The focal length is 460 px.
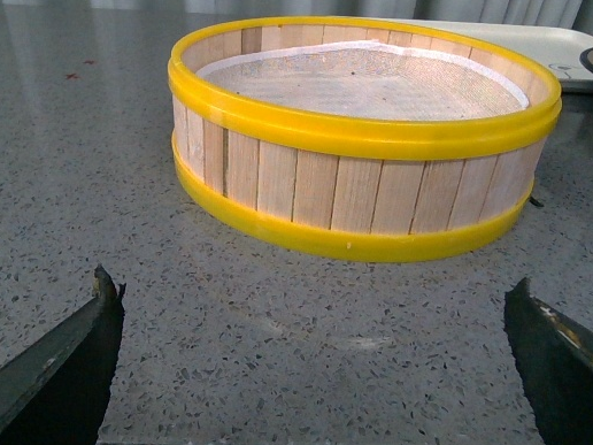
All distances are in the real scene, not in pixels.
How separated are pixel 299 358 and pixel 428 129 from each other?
9.9cm

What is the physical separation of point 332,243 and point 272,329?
5.1cm

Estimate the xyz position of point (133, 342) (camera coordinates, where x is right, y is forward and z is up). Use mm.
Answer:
(-58, 162, -43)

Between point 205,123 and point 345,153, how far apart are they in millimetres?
68

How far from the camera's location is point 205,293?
18.6 centimetres

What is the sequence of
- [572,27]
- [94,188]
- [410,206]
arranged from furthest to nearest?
[572,27] > [94,188] > [410,206]

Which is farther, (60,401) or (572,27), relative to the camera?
(572,27)

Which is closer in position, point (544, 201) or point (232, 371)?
point (232, 371)

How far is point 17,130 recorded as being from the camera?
300mm

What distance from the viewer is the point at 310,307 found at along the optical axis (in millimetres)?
185

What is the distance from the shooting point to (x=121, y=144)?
0.963ft

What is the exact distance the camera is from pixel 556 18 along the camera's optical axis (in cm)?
72.8

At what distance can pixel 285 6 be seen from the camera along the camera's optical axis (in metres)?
0.71

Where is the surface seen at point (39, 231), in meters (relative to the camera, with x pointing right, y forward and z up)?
(-0.122, 0.210, -0.004)

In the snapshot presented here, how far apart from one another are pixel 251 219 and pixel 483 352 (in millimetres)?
110

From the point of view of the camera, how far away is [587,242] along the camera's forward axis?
0.24 metres

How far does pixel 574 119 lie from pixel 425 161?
0.938 ft

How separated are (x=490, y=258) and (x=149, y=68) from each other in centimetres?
35.9

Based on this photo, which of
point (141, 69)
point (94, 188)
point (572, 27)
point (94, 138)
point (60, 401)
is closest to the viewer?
point (60, 401)

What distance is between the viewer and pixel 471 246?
0.22m

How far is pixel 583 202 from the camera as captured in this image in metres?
0.27

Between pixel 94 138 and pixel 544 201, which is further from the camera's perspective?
pixel 94 138

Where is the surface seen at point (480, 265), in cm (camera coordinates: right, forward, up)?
(8.5, 21.7, -1.9)
